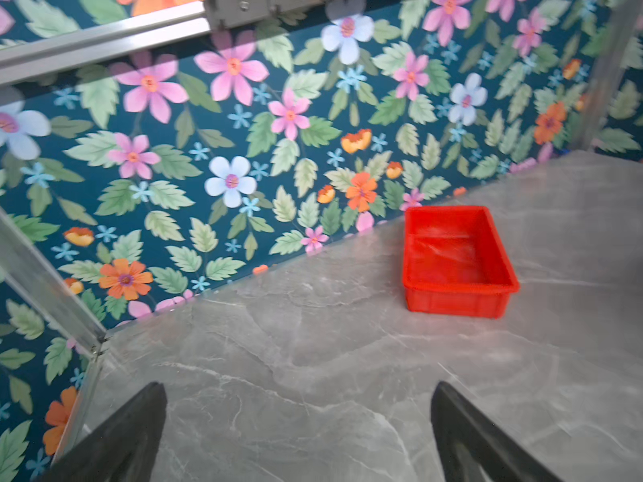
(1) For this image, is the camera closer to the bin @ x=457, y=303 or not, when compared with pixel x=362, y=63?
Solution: Yes
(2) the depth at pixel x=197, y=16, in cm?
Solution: 35.2 cm
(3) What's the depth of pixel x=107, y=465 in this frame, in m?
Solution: 0.062 m
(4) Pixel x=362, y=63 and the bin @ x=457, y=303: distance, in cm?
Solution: 39.8 cm
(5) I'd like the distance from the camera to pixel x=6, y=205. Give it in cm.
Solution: 37.1 cm
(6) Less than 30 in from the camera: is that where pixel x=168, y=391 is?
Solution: Yes
